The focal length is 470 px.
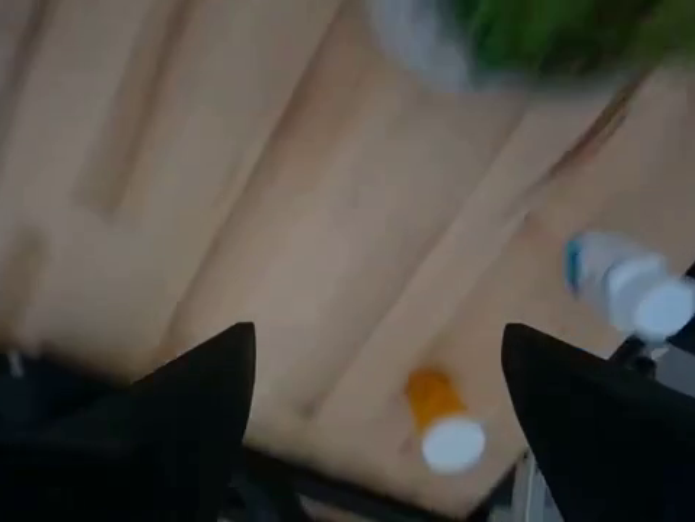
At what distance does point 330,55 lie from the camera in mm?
288

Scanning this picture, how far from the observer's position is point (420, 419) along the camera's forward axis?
1.166ft

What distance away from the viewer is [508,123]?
319 mm

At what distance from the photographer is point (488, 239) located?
350 mm

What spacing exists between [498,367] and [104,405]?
1.229 feet

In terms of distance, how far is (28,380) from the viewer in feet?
1.039

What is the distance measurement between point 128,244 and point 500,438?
356 millimetres

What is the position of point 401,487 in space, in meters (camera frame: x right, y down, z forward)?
(0.051, 0.212, 0.435)

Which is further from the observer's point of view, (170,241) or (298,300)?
(298,300)

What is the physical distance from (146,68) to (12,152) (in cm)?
10.0

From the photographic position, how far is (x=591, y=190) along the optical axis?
0.346m

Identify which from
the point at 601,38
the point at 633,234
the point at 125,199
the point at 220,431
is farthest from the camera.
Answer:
the point at 633,234

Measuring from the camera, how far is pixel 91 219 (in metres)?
0.307

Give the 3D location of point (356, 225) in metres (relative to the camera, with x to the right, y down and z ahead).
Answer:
(0.007, -0.025, 0.332)

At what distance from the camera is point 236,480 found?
36.7 cm

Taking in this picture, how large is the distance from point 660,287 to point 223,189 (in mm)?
282

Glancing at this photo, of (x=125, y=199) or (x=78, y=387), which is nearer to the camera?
(x=125, y=199)

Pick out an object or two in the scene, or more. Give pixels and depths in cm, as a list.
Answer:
- orange bottle (443, 427): 33.5 cm
